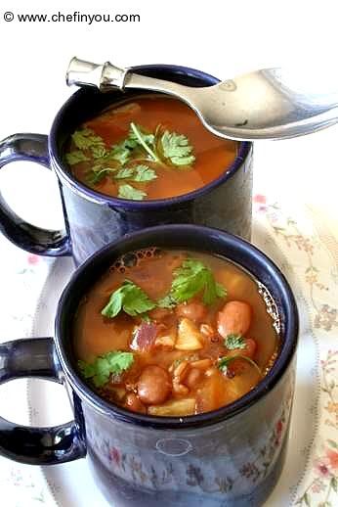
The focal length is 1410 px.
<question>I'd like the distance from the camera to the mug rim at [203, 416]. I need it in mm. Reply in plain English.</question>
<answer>In this image, the depth of the mug rim at [203, 416] is roughly 449mm.</answer>
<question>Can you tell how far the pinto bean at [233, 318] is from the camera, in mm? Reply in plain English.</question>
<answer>The pinto bean at [233, 318] appears at a camera distance of 489mm.</answer>
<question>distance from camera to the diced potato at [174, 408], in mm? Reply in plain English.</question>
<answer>The diced potato at [174, 408] lies at roughly 470mm from the camera.</answer>
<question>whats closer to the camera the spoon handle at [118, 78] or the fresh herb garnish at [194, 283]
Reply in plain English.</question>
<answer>Looking at the spoon handle at [118, 78] and the fresh herb garnish at [194, 283], the camera sits closer to the fresh herb garnish.</answer>
